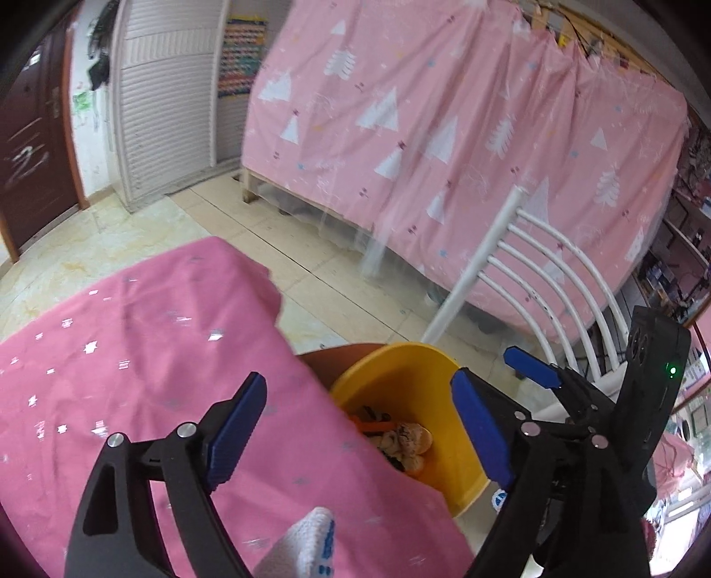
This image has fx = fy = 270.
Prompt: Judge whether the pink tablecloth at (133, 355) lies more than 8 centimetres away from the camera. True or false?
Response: true

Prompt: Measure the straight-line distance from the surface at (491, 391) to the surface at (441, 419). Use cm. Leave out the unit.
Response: 36.9

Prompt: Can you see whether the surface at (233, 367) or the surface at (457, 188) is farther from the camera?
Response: surface at (457, 188)

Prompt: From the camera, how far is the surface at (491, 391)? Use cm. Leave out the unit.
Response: 8.8

